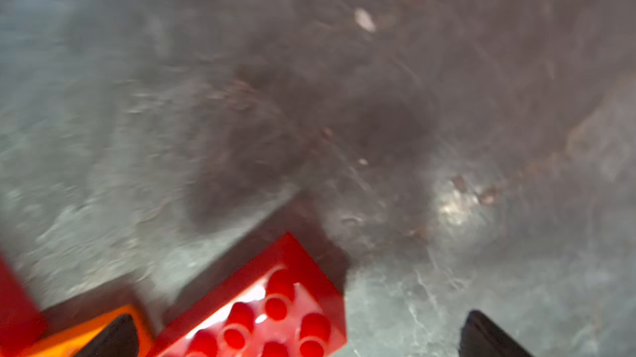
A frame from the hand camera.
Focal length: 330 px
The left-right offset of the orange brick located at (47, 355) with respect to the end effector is 4in left.
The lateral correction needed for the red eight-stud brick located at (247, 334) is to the left.
